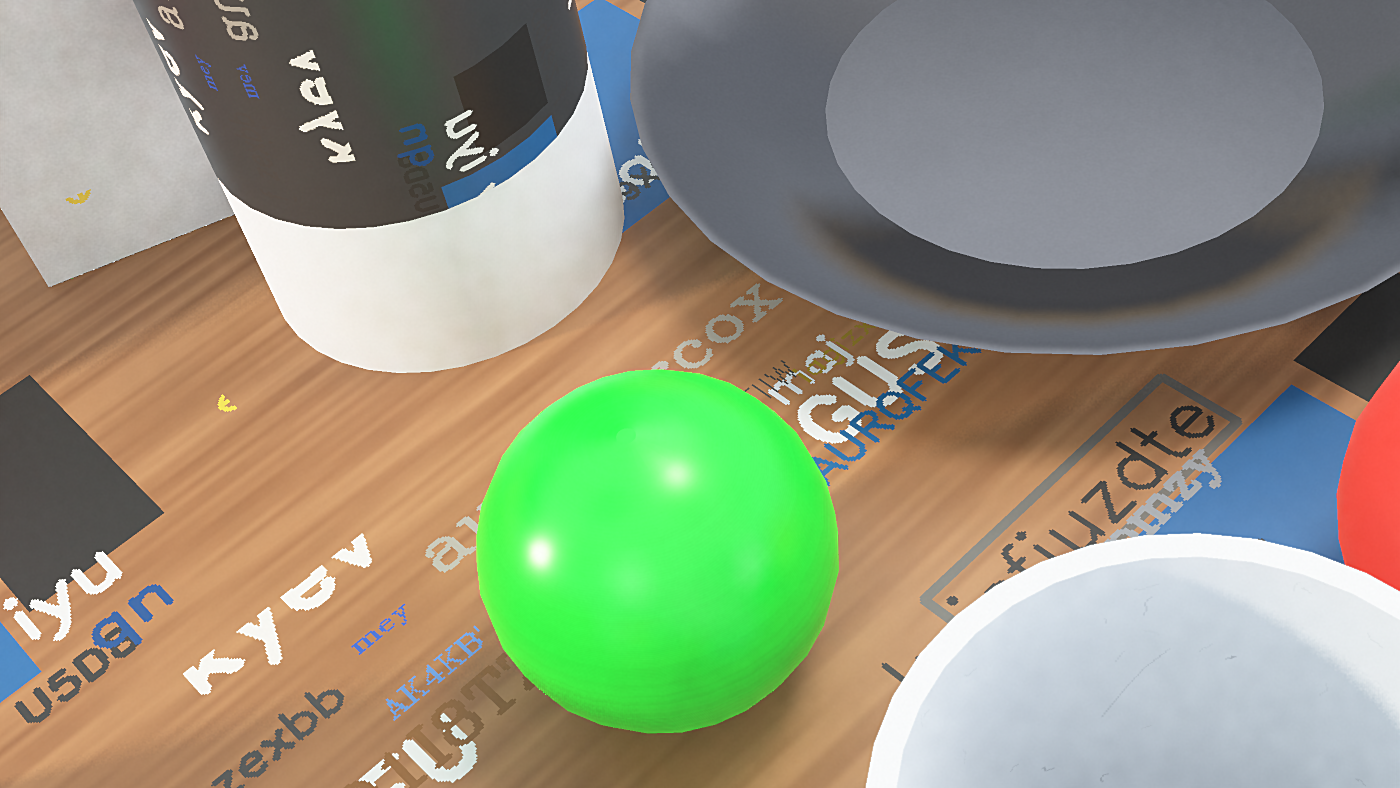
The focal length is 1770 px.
Q1. Estimate the distance from the camera to point (1053, 195).
A1. 351 mm

Q2. Distance of the ball @ (657, 551) from the lens?
A2. 250 mm

Q3. What's the range from the camera to point (503, 691)?
A3. 299 mm

Q4. Based on this photo, what's the distance between the ball @ (657, 551) and point (571, 57)?
A4. 117 mm

